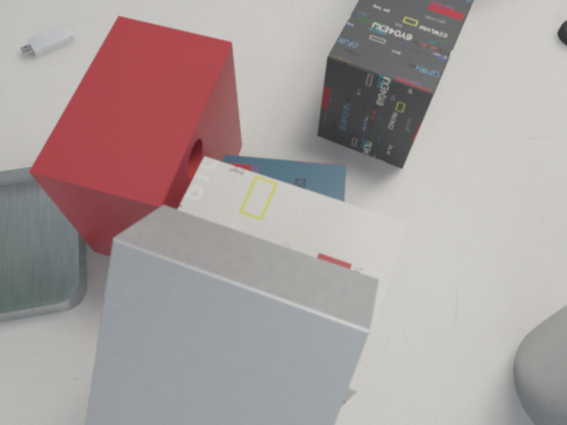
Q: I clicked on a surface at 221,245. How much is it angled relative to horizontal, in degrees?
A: 44
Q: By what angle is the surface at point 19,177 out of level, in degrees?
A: 89
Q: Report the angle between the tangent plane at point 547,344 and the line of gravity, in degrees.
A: 2
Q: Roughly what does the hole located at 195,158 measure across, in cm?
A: 1.9
